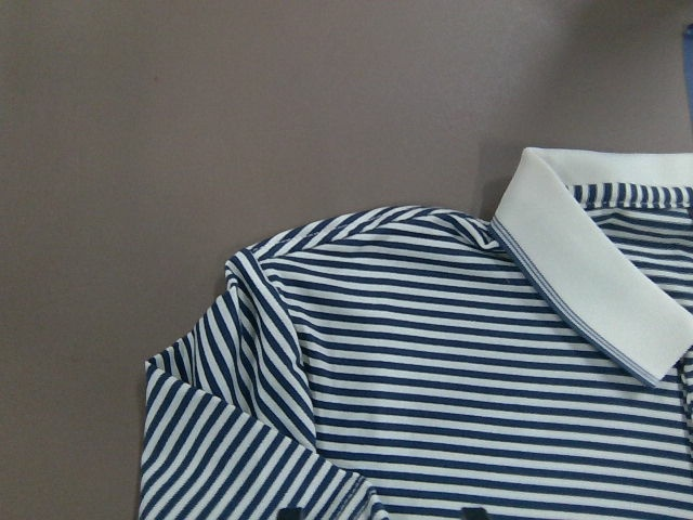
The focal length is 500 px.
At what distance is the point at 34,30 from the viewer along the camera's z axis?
0.246 meters

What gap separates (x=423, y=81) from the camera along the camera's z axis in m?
0.257

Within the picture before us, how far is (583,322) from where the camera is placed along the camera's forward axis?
0.734 feet

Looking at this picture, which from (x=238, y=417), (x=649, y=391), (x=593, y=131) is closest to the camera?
(x=238, y=417)

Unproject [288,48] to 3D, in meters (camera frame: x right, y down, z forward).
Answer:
(-0.030, -0.109, 0.255)

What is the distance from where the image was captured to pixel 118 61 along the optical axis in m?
0.246

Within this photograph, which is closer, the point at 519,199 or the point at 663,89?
the point at 519,199

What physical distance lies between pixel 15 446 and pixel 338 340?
0.135 m

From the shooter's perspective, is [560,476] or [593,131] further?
[593,131]

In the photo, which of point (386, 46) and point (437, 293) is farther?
point (386, 46)

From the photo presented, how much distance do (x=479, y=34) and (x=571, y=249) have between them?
0.126 meters

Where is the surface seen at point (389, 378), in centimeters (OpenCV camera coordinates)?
(1.8, 4.9, 21.3)

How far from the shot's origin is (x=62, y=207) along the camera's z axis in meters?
0.225

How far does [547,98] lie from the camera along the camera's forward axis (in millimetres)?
261

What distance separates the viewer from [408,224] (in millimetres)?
225

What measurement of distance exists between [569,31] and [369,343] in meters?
0.202

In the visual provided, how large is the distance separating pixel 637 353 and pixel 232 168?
200 millimetres

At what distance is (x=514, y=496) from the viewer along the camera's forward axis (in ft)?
0.675

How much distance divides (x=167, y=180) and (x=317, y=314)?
0.094 meters

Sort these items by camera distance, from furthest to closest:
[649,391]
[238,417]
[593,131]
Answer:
[593,131]
[649,391]
[238,417]

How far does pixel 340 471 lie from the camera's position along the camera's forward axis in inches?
7.79

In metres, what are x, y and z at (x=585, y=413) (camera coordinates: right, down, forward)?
(0.103, 0.065, 0.217)
